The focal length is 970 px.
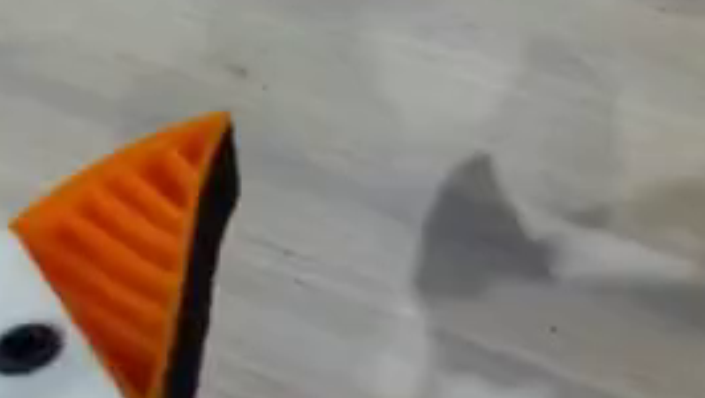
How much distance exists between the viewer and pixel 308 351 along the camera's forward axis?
0.399 metres

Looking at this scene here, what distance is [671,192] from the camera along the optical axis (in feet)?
1.173

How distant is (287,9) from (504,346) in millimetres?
160

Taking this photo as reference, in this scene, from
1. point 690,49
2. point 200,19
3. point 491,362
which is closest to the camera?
point 690,49

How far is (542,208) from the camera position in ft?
1.218

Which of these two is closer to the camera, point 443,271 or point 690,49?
point 690,49

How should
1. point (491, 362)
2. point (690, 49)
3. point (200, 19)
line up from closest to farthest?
point (690, 49)
point (491, 362)
point (200, 19)

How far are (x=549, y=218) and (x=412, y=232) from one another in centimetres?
5.5

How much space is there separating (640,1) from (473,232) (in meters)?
0.111

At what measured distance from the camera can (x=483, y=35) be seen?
375 millimetres

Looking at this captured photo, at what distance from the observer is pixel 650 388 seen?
36.3 centimetres

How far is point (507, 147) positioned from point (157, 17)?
157 mm

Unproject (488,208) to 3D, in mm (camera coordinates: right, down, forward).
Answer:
(53, 4, 377)

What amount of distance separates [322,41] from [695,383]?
7.71 inches

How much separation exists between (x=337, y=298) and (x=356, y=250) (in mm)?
20

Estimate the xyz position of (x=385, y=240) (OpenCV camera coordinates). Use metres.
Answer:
(0.014, 0.016, 0.389)

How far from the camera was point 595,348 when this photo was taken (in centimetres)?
36.8

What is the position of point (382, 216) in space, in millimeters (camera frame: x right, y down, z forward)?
(13, 7, 388)

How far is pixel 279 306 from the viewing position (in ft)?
1.318

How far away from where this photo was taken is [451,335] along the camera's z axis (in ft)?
1.256

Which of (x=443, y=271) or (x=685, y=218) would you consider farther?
(x=443, y=271)

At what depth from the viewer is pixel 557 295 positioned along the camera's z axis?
371 millimetres

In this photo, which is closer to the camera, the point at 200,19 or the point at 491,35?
the point at 491,35
